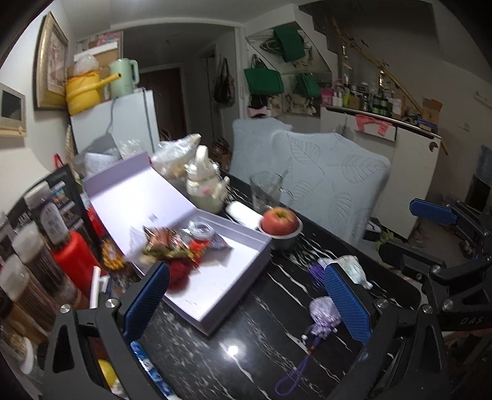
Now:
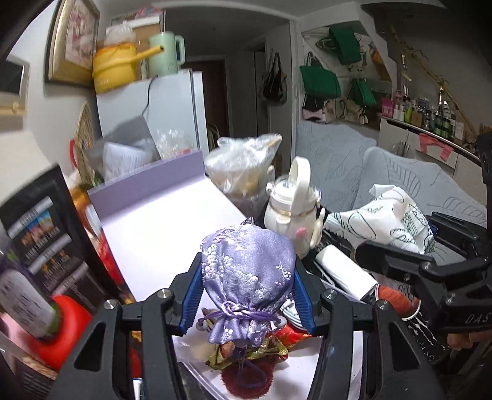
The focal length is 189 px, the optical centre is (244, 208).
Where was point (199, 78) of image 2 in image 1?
[150, 95]
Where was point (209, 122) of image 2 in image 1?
[164, 128]
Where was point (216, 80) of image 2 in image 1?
[172, 87]
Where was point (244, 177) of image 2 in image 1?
[175, 165]
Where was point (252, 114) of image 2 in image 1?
[207, 117]
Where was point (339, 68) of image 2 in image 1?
[284, 65]
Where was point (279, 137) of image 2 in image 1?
[198, 135]
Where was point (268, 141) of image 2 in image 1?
[190, 139]
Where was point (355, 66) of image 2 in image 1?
[300, 61]
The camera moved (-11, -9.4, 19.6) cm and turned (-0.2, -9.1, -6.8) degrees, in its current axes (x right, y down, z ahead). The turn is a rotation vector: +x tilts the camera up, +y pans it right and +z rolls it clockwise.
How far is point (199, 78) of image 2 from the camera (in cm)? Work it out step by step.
Match in image 1: (150, 95)
Lens distortion: too large to triangulate
Depth ≈ 70.7 cm
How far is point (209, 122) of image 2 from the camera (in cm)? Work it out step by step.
Match in image 1: (164, 128)
Lens distortion: too large to triangulate
Depth ≈ 341.8 cm
